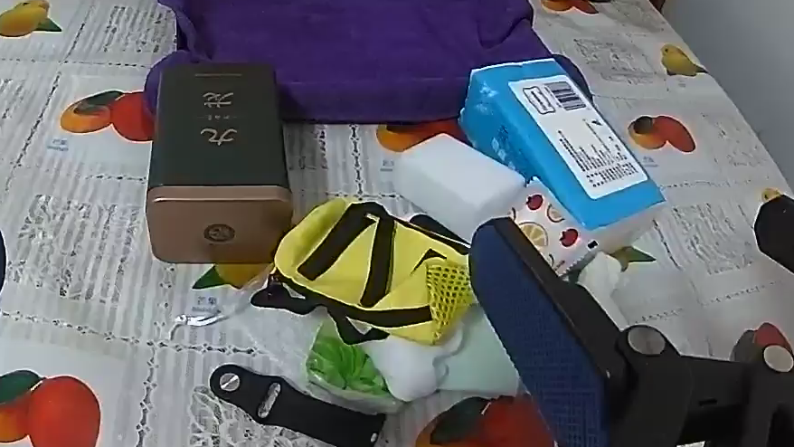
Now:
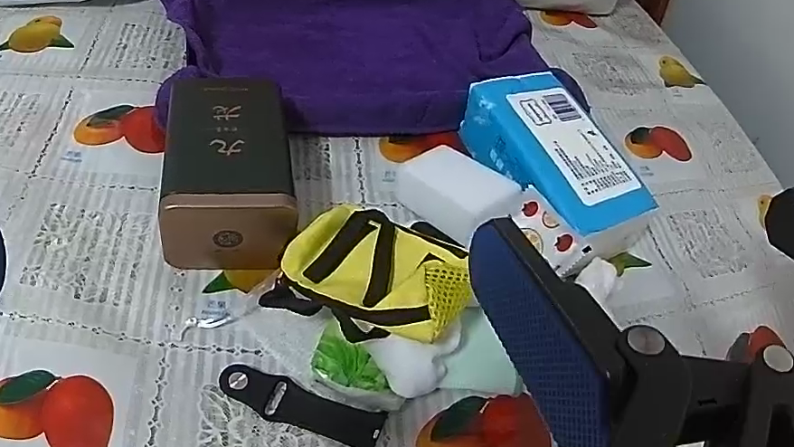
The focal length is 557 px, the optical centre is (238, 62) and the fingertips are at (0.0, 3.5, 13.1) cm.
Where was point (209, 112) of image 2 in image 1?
[200, 99]
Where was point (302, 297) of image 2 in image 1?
[297, 295]
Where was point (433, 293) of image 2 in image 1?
[434, 292]
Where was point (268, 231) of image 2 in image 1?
[261, 224]
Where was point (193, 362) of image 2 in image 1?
[184, 362]
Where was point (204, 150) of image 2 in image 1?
[195, 139]
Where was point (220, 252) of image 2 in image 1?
[211, 246]
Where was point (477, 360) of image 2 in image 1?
[477, 361]
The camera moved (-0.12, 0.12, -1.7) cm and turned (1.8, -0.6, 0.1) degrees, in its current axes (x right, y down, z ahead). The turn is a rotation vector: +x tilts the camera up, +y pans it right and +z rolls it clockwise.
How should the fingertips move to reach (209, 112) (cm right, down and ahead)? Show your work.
In image 1: (200, 99)
Lens distortion: small
Corrected for the turn = (200, 99) rotated by (-1.8, 0.6, -0.1) degrees = (206, 117)
Disparity in y = 117 - 112 = 5 px, too small to triangulate
Depth ≈ 36.8 cm
Right of the camera = (x - centre x) * depth / focal length = (209 - 238) * 36.8 / 557 = -1.9 cm
Down from the camera = (y - centre y) * depth / focal length = (112 - 62) * 36.8 / 557 = 3.3 cm
From the fingertips = (right, down, depth) - fingertips = (-1.9, 3.3, 36.8) - (0.0, 3.5, 13.1) = (-1.9, -0.2, 23.7) cm
If I closed now, would that point be between the fingertips? no
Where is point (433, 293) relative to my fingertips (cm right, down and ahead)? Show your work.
In image 1: (434, 292)
Lens distortion: significant, but it mostly cancels in the depth
Corrected for the turn = (434, 292) rotated by (-1.8, 0.6, -0.1) degrees = (444, 313)
Disparity in y = 313 - 293 = 20 px
Pixels from centre = 313 - 62 = 251 px
Depth = (focal length * move down - pixels from centre * move ahead) / disparity = (557 * 0.12 - 251 * (-1.7)) / 20 = (66.84 - (-426.7)) / 20 = 493.54 / 20 = 24.7 cm
Right of the camera ≈ 9.6 cm
Down from the camera ≈ 11.4 cm
From the fingertips = (right, down, depth) - fingertips = (9.6, 11.4, 24.7) - (0.0, 3.5, 13.1) = (9.6, 7.9, 11.6) cm
If I closed now, would that point be between the fingertips? no
